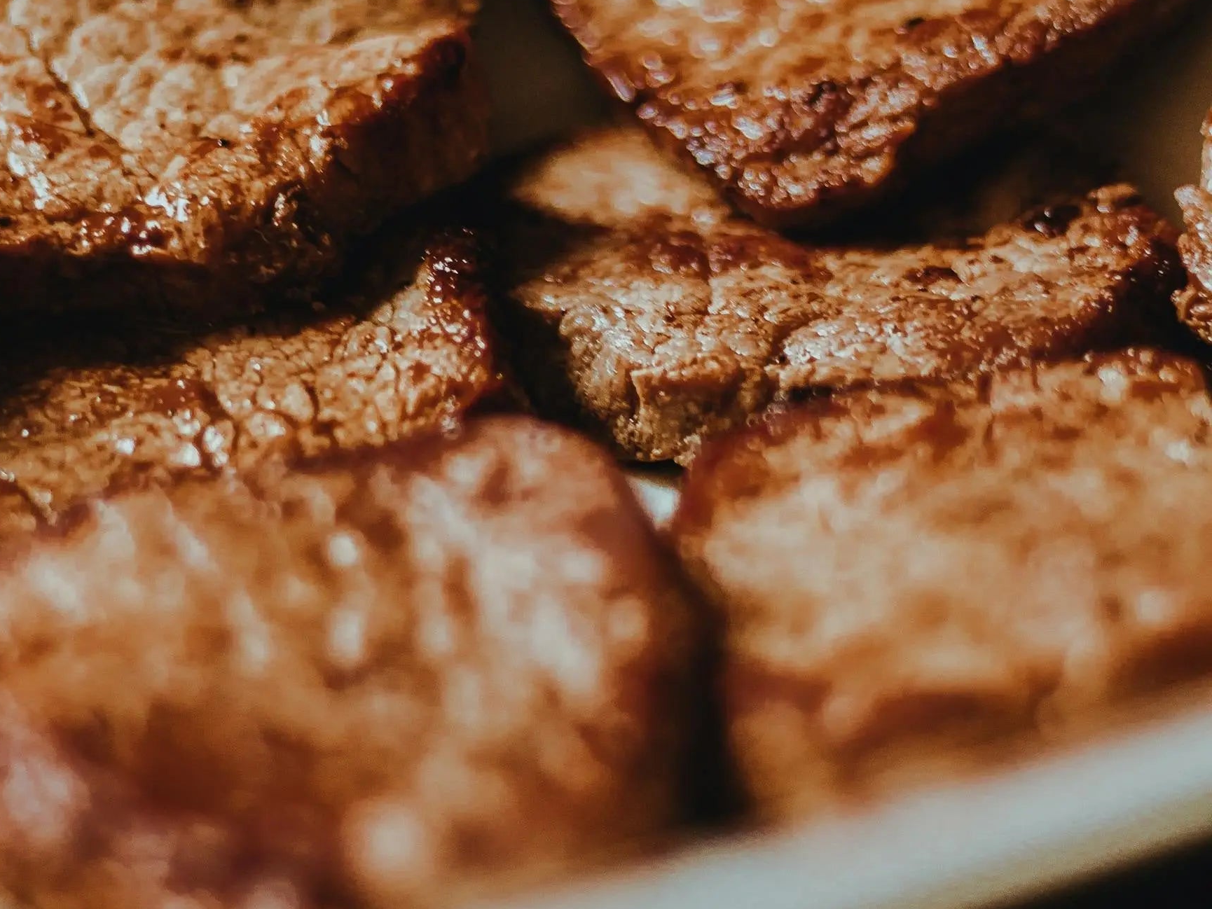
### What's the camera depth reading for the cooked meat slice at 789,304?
27.2 cm.

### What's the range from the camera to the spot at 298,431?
26.1 cm.

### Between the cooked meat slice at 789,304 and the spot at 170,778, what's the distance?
9.4 cm.

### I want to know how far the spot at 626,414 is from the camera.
27.0 cm.

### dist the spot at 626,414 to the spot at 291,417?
3.7 cm.

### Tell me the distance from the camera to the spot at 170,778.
21.2 cm.

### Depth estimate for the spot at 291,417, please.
26.2 cm.

